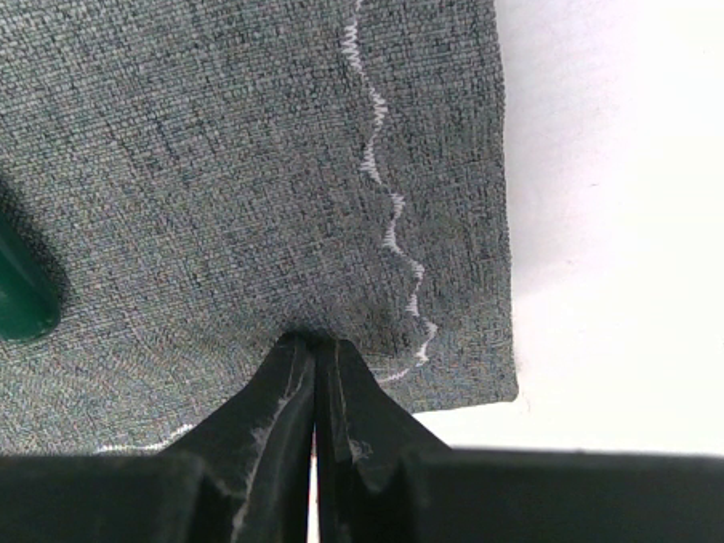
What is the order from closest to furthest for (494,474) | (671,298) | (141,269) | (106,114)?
1. (494,474)
2. (106,114)
3. (141,269)
4. (671,298)

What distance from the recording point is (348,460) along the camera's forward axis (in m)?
0.075

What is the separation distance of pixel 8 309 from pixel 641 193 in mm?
130

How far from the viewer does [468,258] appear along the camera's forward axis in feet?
0.451

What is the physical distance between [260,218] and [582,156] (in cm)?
6.5

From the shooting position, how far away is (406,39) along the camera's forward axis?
10.5cm

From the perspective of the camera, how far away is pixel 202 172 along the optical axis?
0.115 m

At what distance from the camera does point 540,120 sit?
120 millimetres

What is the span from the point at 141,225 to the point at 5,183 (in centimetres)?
2.5

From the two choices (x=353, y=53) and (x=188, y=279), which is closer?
(x=353, y=53)

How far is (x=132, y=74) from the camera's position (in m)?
0.101

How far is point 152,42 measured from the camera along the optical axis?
0.322 feet

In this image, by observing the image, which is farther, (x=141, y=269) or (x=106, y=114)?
(x=141, y=269)

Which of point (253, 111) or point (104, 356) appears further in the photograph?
point (104, 356)

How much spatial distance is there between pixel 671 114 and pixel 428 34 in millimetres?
53

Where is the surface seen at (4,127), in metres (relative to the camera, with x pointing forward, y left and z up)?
(0.102, 0.061, 0.024)

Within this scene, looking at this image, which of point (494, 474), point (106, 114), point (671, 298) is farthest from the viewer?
point (671, 298)

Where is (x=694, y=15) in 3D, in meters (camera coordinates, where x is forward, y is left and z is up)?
(0.112, -0.058, 0.045)

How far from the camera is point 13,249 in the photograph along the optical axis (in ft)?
0.366

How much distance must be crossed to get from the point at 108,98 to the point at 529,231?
0.287 feet

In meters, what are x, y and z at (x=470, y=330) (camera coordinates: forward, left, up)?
(0.152, -0.026, -0.014)

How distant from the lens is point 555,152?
12.5 centimetres
